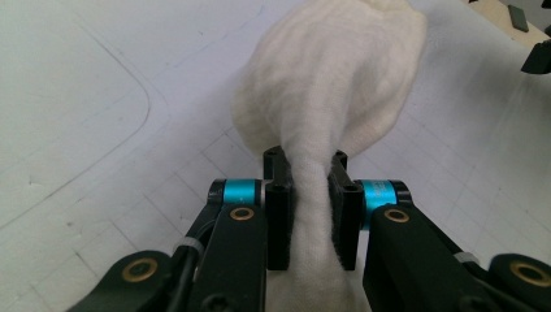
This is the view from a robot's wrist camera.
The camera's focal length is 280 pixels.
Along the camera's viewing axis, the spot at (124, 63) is 7.1 in out.
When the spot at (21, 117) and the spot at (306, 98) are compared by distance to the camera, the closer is the spot at (306, 98).
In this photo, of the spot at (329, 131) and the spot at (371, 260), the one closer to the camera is the spot at (371, 260).
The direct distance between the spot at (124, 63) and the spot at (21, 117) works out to 2.5 in.
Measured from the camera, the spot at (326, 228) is 3.2 in away.
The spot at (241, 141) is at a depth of 7.0 in.
